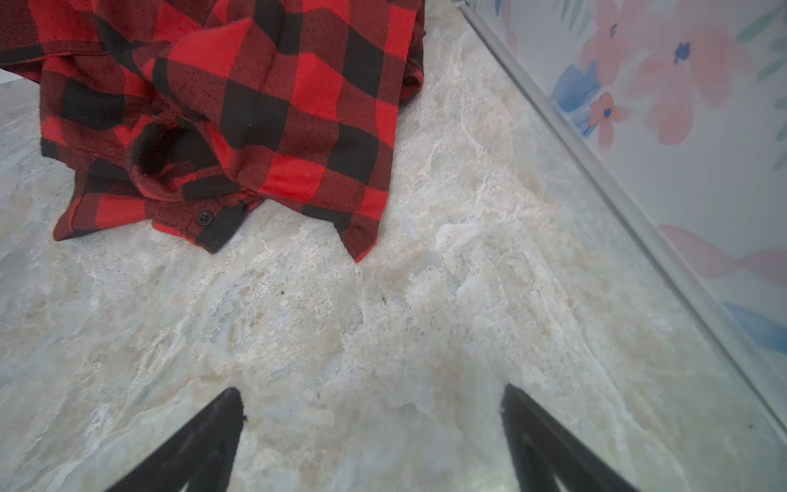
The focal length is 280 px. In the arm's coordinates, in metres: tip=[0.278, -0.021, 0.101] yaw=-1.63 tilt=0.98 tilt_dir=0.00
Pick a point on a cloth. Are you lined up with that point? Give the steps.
Cloth: pixel (211, 106)
Where the gripper would land if lowered vertically: (385, 406)
Offset right in the image ≈ -0.101 m
Offset up in the image ≈ 0.156 m
Image right, in the arm's axes = (cos(yaw), sin(yaw)) = (cos(-1.63), sin(-1.63)) = (-0.059, -0.998)
Image up, in the arm's axes = (-sin(yaw), cos(yaw)) = (0.998, -0.059)
Move = offset right · image right + offset up · image up = -0.101 · (-0.059, -0.998) + 0.156 · (0.998, -0.059) = (0.162, 0.092) m
Goal = tip + move = (0.278, -0.021) + (0.162, 0.092) = (0.440, 0.071) m
Distance to move = √(0.162² + 0.092²) = 0.186 m
Lined up (within 0.02 m)? 0.186 ≥ 0.02, so no
